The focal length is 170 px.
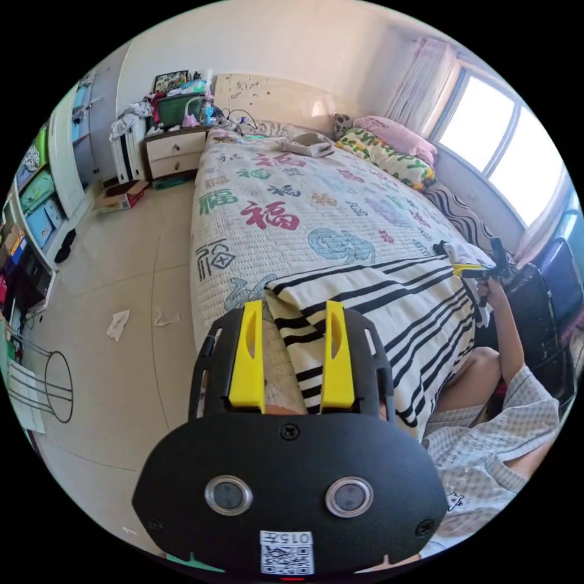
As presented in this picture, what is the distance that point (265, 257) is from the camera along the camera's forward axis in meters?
0.250

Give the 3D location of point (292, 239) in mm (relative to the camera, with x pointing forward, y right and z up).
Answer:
(291, -4, 103)

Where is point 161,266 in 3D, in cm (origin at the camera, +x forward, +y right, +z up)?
(69.3, -66.9, 15.9)

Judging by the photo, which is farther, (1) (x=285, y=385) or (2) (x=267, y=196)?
(2) (x=267, y=196)

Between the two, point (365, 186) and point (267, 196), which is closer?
point (267, 196)

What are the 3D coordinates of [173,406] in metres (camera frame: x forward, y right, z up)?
(0.440, -0.434, -0.383)

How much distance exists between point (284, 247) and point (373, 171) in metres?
1.058

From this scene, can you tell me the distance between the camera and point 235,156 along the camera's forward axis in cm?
51.2

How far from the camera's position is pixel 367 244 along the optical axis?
0.349 metres

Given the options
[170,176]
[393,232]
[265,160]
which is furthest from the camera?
[170,176]

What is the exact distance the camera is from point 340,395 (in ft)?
0.205

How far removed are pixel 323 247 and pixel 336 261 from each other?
0.039m

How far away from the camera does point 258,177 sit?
16.49 inches

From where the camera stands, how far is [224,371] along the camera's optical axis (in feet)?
0.232

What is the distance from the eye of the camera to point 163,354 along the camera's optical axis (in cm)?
51.8

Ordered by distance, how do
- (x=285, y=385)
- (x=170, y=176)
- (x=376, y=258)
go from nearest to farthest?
1. (x=285, y=385)
2. (x=376, y=258)
3. (x=170, y=176)

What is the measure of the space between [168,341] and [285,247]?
606 mm

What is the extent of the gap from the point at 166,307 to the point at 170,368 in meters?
0.260

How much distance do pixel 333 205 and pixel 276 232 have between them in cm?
20.5

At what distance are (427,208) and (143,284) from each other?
1619 millimetres

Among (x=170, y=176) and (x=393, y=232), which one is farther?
(x=170, y=176)

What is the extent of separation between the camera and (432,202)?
1015mm

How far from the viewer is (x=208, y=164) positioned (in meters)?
0.462
